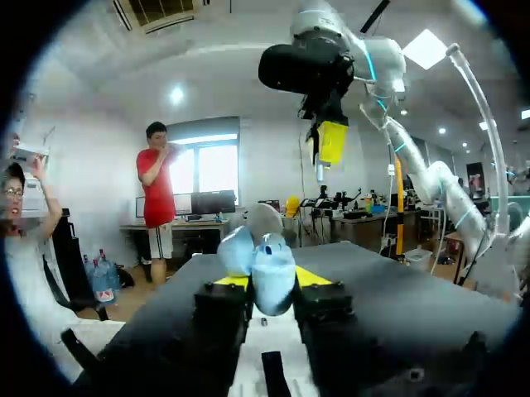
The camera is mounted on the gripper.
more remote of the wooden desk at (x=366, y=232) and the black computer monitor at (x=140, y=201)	the black computer monitor
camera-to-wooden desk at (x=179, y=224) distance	199.9 cm
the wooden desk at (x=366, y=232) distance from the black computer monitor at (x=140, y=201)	309.9 cm
